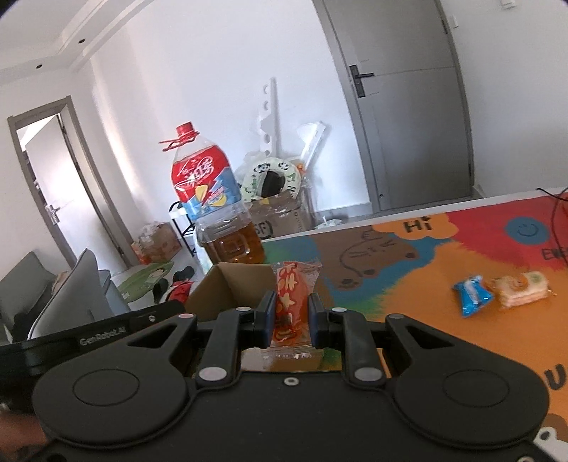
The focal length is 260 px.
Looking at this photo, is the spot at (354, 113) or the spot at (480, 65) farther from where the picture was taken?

The spot at (354, 113).

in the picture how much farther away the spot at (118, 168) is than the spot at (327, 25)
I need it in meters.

0.91m.

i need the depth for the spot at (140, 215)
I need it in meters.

2.50m.

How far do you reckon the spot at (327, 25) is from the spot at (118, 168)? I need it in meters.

2.34m.

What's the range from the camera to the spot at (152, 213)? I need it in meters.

2.44m.

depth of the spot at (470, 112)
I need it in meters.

1.39m.

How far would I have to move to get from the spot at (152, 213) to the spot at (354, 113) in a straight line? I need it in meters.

2.11m.

